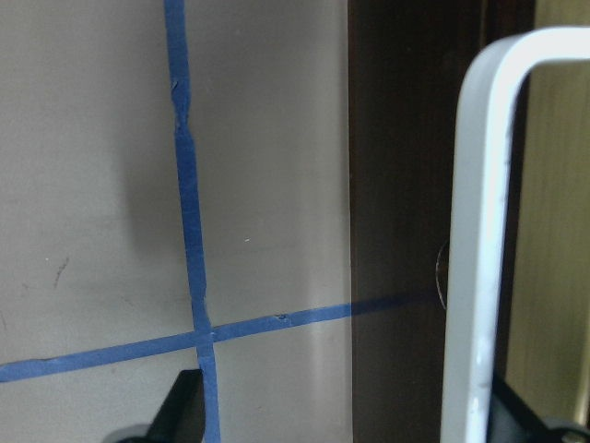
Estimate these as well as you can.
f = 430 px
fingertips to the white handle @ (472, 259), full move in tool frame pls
right: 4.2 centimeters, up: 4.9 centimeters, back: 2.2 centimeters
